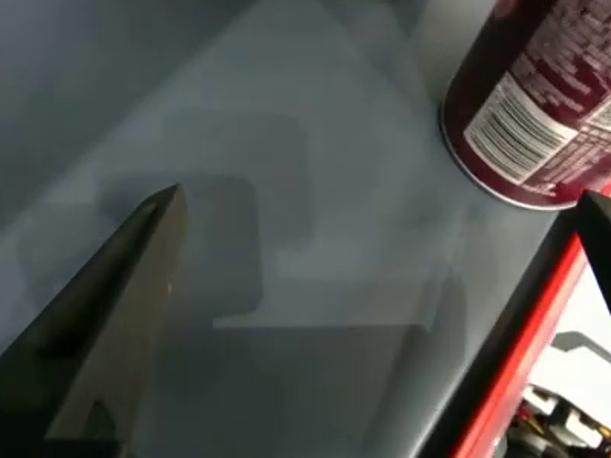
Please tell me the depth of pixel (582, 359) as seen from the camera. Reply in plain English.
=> Somewhere near 86.4 cm.
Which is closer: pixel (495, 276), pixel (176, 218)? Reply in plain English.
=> That would be pixel (176, 218).
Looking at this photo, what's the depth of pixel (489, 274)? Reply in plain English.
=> I'd estimate 15.4 cm.
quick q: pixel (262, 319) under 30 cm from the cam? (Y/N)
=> Y
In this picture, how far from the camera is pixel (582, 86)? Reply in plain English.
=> Roughly 11.4 cm.
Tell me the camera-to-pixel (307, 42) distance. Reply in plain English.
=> 18.0 cm or so.
